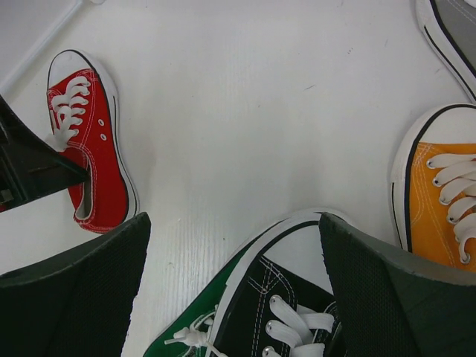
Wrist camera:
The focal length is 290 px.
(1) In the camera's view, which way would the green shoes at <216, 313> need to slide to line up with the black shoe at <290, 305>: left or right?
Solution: right
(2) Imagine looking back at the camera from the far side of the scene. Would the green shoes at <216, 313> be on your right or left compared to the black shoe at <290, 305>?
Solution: right
